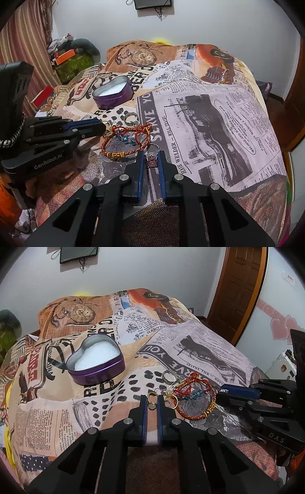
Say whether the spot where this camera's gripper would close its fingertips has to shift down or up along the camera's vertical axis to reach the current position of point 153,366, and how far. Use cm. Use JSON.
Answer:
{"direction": "up", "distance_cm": 3.9}

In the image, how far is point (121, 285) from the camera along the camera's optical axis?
1.058m

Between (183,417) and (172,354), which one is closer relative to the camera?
(183,417)

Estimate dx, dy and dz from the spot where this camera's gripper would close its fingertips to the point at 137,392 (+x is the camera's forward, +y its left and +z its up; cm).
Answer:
(0.4, 1.8, 0.7)

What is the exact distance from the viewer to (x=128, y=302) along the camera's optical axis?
59.0 cm

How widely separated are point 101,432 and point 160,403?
59mm

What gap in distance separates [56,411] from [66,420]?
0.027m

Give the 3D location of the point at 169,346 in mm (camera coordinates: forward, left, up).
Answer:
(210, -30, 43)

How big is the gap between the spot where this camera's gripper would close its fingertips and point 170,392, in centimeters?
2.6

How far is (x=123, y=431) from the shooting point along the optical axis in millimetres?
69

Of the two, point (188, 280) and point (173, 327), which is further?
point (188, 280)

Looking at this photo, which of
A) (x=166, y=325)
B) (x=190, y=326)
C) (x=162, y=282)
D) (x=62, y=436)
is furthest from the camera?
(x=162, y=282)

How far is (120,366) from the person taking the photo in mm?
184

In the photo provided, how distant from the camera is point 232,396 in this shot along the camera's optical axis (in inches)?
4.47

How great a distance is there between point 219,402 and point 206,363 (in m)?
0.085

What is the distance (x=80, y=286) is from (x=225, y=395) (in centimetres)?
144.6

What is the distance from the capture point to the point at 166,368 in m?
0.171

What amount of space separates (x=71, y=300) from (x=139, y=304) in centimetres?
37.3

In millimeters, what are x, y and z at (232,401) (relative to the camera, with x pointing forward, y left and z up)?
(111, -94, -37)

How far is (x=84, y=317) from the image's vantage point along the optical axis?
41.5cm

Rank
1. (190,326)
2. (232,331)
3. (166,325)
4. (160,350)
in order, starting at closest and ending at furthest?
(160,350)
(166,325)
(190,326)
(232,331)

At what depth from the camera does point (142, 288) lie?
0.644 m

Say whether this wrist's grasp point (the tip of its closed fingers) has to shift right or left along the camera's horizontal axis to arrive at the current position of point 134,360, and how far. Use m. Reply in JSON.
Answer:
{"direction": "left", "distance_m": 0.031}

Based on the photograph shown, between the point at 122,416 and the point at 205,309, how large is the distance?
2412 mm

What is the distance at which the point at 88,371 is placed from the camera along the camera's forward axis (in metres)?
0.155

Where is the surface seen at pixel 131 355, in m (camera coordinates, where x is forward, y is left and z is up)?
(0.218, 0.041, 0.026)
